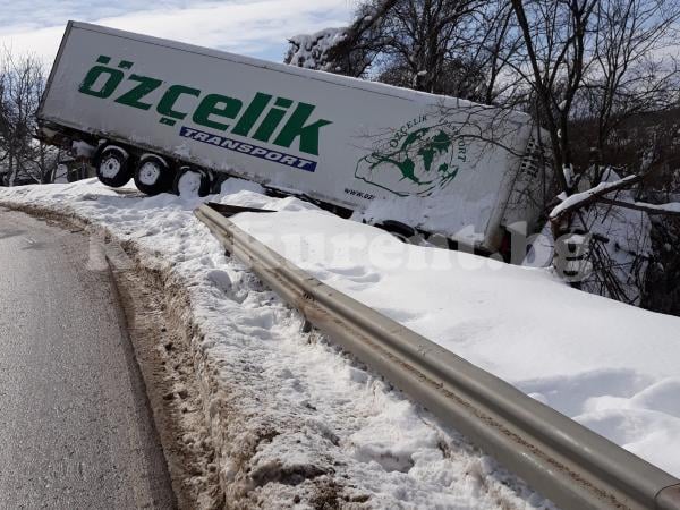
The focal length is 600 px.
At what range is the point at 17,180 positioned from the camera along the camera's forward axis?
138 feet

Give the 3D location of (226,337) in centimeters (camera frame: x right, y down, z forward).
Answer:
(-76, 55, 401)

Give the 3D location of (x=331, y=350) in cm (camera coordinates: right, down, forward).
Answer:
(-5, 61, 383)

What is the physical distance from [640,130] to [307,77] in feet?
20.3

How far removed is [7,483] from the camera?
9.20ft

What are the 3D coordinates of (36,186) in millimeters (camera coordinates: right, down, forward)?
(-8039, -1818, 15968)

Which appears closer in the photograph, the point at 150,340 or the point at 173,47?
the point at 150,340

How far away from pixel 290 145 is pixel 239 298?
760cm

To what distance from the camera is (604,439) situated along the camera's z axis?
82.9 inches

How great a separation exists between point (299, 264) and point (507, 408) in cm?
332

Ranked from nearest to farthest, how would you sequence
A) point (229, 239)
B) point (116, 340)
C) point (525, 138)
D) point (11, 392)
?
1. point (11, 392)
2. point (116, 340)
3. point (229, 239)
4. point (525, 138)

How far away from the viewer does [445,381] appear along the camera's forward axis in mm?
2751

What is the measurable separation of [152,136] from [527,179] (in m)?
8.04

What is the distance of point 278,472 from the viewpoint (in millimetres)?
2487

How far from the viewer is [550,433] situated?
2.20 metres

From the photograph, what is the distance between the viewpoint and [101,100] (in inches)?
537

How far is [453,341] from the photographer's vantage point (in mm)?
3596

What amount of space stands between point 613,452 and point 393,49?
21012 millimetres

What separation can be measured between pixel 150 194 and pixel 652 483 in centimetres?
1318

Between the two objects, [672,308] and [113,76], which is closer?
[672,308]

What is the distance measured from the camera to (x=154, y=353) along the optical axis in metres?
4.49

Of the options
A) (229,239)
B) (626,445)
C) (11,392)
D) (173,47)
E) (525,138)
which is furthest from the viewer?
(173,47)

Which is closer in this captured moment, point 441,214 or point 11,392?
point 11,392
